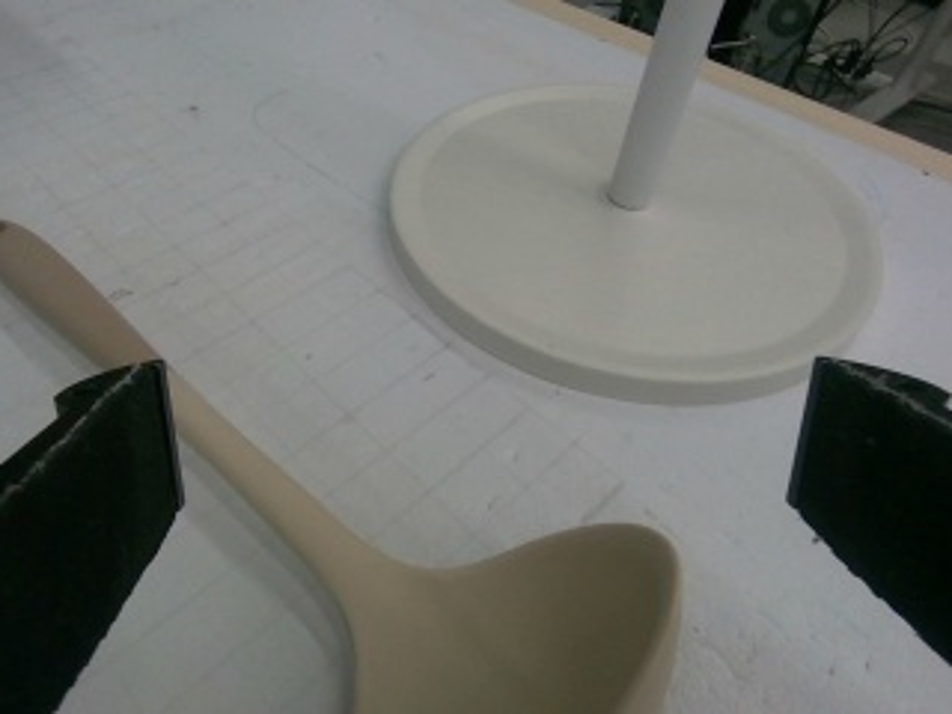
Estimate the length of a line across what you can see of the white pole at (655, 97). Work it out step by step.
Actual span ~ 1.8 cm
Edges: (638, 92), (683, 107)
Span in pixels = sqrt((683 - 638)**2 + (107 - 92)**2) = 47 px
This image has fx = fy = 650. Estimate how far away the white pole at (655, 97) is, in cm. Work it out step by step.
Depth = focal length * actual span / span in pixels = 650 * 1.8 / 47 = 24.9 cm
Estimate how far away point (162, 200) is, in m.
0.295
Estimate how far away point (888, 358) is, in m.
0.242
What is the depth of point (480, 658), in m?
0.160
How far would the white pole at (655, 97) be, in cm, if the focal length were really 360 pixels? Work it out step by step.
Depth = focal length * actual span / span in pixels = 360 * 1.8 / 47 = 13.8 cm
